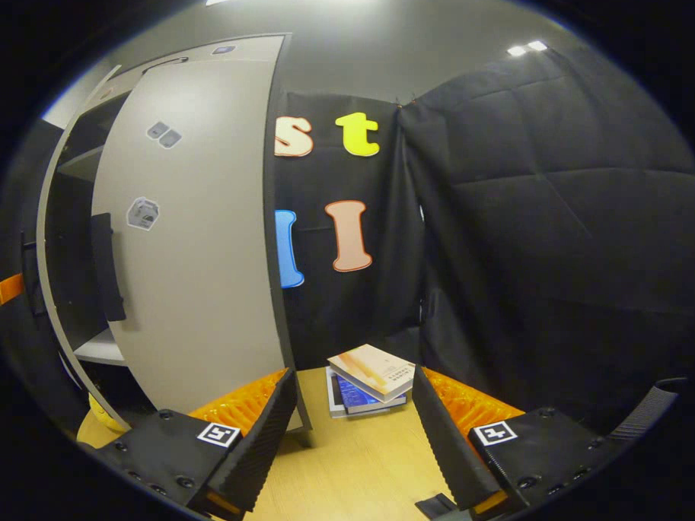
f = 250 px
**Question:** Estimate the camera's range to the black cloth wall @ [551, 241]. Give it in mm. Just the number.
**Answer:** 449

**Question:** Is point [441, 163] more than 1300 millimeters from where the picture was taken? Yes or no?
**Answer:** no

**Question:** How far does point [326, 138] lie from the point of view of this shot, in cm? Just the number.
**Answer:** 83.0

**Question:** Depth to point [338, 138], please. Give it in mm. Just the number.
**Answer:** 851

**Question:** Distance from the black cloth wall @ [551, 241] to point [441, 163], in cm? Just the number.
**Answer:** 48.4

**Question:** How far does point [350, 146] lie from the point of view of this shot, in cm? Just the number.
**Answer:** 87.0

